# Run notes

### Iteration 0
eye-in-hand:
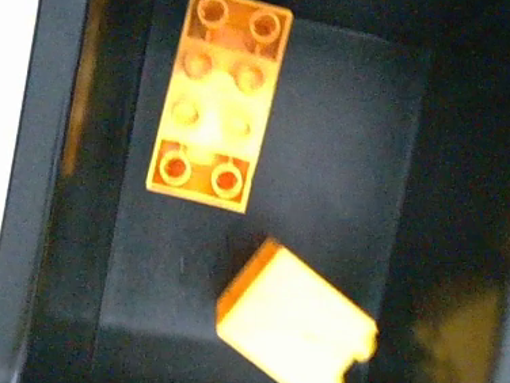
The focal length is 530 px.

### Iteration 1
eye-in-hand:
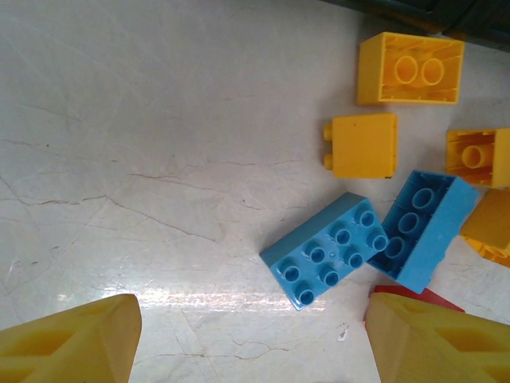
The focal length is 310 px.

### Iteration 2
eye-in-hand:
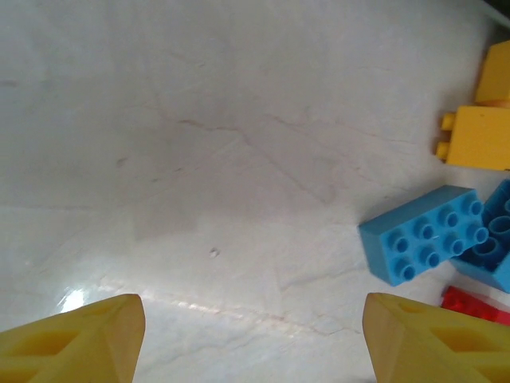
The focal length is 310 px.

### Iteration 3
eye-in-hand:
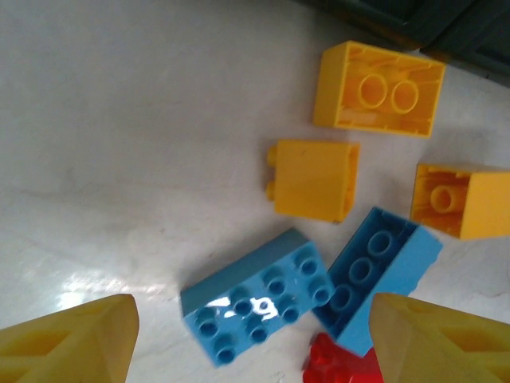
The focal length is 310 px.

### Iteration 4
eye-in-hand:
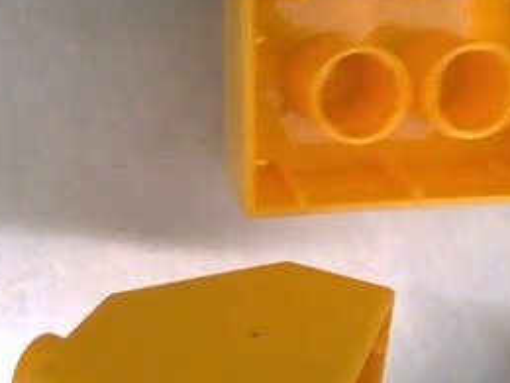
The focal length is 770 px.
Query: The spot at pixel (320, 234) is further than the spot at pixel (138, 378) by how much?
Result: Roughly 5.0 cm.
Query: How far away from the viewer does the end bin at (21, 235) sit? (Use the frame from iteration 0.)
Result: Roughly 10.8 cm.
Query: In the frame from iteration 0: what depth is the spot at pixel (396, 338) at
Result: Roughly 17.5 cm.
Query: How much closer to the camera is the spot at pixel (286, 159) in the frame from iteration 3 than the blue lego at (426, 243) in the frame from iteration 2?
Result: 3.7 cm.
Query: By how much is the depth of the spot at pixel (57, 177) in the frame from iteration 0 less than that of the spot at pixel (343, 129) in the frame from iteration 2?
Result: 5.4 cm.
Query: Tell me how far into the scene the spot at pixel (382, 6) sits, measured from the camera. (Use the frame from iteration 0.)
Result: Roughly 16.4 cm.
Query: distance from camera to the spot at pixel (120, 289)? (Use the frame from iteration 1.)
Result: Roughly 15.9 cm.
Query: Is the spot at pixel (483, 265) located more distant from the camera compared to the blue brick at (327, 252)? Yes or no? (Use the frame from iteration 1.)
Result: Yes.
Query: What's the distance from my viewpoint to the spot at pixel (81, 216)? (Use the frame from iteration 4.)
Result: Roughly 12.4 cm.
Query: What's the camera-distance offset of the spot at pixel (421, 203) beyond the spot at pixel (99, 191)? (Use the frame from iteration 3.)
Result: Roughly 4.2 cm.
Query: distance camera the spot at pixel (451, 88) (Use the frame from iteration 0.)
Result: Roughly 17.3 cm.
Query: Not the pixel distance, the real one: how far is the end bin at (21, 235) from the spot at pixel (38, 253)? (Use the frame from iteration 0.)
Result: Roughly 0.5 cm.
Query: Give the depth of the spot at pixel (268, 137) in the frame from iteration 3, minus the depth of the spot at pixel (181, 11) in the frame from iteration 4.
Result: 2.2 cm.
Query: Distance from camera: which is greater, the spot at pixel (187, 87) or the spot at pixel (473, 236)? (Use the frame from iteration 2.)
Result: The spot at pixel (473, 236).
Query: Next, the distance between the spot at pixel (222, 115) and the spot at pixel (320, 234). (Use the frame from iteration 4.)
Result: Roughly 2.7 cm.
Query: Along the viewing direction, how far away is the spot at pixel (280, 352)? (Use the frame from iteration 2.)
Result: Roughly 17.3 cm.
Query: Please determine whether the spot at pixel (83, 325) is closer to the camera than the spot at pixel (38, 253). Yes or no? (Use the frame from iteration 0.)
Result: No.
